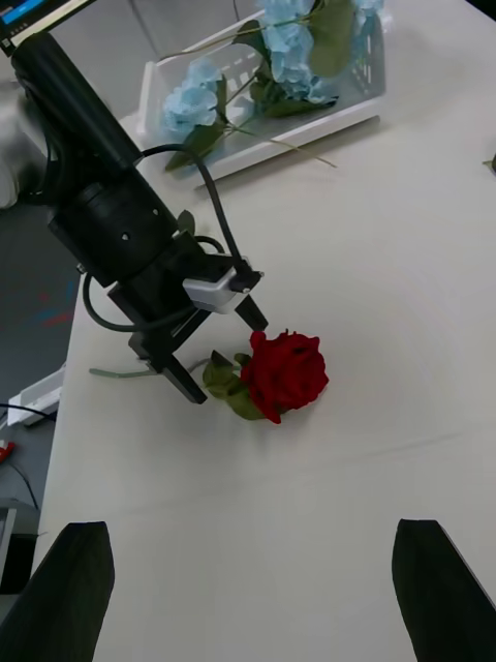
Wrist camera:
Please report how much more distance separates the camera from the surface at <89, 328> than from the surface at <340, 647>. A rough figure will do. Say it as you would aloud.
two hundred ninety-seven millimetres
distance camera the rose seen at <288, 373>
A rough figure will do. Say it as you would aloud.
three hundred fifty-two millimetres
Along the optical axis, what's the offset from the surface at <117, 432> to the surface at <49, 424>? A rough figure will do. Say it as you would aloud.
one thousand one hundred fourteen millimetres
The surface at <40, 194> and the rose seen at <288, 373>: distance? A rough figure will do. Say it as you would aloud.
two hundred forty-eight millimetres
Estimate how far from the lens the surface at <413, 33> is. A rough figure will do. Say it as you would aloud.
six hundred eighty-one millimetres
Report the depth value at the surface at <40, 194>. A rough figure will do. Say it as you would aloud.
three hundred seventeen millimetres
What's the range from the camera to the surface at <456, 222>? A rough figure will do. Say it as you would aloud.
four hundred forty-one millimetres
